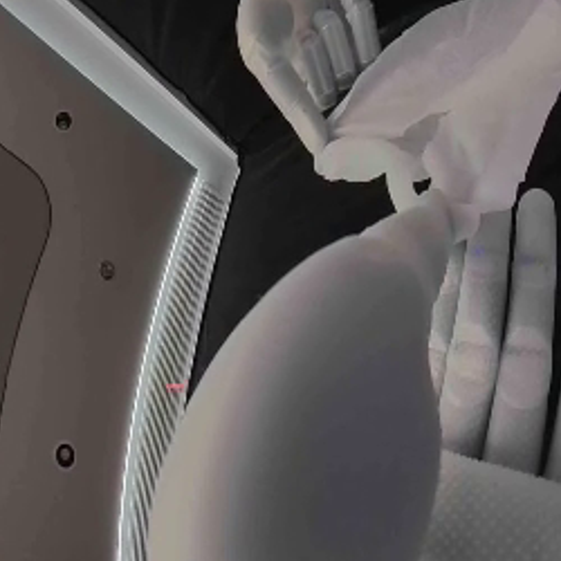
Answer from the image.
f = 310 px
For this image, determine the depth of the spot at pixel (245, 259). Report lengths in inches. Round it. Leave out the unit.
49
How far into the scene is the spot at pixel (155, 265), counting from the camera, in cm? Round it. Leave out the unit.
135
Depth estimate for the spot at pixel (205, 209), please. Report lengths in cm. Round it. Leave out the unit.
151
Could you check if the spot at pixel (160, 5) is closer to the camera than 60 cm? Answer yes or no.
no
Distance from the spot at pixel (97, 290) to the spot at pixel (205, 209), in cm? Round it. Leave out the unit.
59
